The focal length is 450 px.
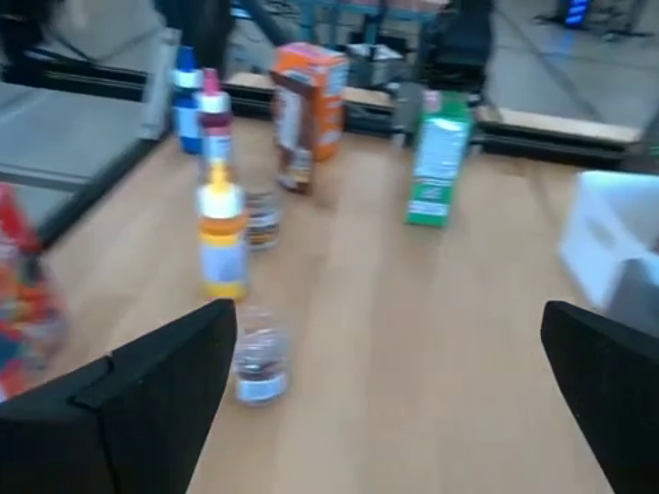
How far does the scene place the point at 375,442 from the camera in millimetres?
278

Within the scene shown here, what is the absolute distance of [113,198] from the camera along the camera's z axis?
466mm

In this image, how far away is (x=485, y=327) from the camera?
0.36 metres

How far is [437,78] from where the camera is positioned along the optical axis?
1.857ft

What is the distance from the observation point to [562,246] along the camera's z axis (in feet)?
1.44

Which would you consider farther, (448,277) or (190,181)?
(190,181)

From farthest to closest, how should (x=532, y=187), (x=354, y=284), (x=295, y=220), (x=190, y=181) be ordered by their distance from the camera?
(x=532, y=187) → (x=190, y=181) → (x=295, y=220) → (x=354, y=284)

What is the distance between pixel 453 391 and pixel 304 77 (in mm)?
376

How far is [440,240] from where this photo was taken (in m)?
0.45

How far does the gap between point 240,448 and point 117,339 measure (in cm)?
12.6

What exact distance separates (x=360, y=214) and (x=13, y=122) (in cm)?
263.8

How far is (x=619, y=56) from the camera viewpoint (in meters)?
4.48

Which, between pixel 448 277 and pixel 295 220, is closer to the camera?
pixel 448 277

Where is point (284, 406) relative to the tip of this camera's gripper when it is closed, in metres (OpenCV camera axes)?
(-0.045, 0.087, 0.185)

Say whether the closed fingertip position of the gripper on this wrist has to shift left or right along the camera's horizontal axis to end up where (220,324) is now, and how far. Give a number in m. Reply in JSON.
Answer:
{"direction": "left", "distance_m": 0.039}

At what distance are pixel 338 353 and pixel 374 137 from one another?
382 mm

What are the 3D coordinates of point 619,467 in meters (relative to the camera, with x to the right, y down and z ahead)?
(0.054, 0.041, 0.079)

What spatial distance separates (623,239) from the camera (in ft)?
1.13

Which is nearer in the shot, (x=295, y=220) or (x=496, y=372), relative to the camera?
(x=496, y=372)

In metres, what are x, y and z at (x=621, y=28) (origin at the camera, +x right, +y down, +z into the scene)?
(3.442, -2.582, 5.012)

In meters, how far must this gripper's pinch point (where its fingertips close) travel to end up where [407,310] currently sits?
0.27

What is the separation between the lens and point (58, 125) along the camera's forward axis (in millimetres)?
2408

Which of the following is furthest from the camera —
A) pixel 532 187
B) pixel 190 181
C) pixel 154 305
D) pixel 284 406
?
pixel 532 187

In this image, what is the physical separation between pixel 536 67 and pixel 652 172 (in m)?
4.06

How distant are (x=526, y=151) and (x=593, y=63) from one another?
457.5 cm

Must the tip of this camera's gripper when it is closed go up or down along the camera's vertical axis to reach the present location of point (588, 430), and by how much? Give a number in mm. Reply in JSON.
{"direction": "down", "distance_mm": 20}

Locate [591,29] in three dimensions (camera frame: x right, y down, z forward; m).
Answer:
(3.127, -2.600, 5.102)
